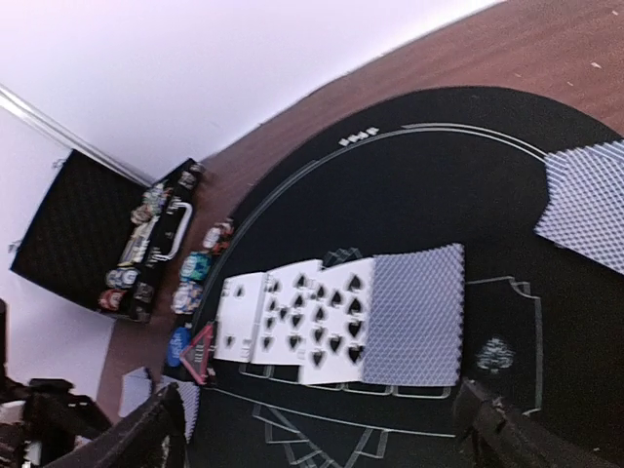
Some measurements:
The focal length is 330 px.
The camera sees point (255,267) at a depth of 12.4 inches.
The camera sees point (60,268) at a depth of 20.4 inches.
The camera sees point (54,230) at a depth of 20.6 inches.
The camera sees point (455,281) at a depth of 7.1 inches.
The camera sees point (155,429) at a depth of 3.0 inches.
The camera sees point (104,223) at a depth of 23.7 inches.
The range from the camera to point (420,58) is 12.3 inches.
